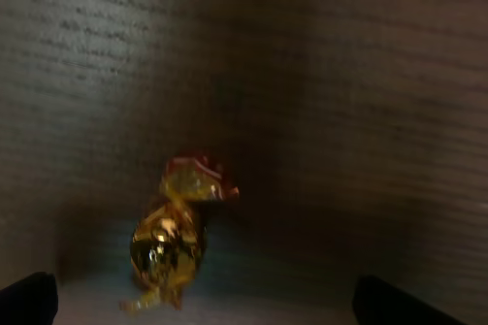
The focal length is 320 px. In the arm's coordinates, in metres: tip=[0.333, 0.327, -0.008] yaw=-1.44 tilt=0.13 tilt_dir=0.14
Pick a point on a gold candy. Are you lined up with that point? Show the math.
Gold candy: pixel (169, 245)
Where the gripper would land: (210, 267)
Gap right in the picture ≈ -0.011 m
Gap up in the picture ≈ 0.018 m
Picture right, in the arm's axes = (cos(yaw), sin(yaw)) = (cos(-1.44), sin(-1.44)) = (0.130, -0.991)
Picture up, in the arm's axes = (-sin(yaw), cos(yaw)) = (0.991, 0.130)
Move = gap right * picture right + gap up * picture up = -0.011 * (0.130, -0.991) + 0.018 * (0.991, 0.130) = (0.016, 0.013) m
Target = tip + move = (0.333, 0.327) + (0.016, 0.013) = (0.349, 0.340) m
Distance to move = sqrt(0.016^2 + 0.013^2) = 0.021 m
Lined up (within 0.02 m)? 0.021 >= 0.02, so no
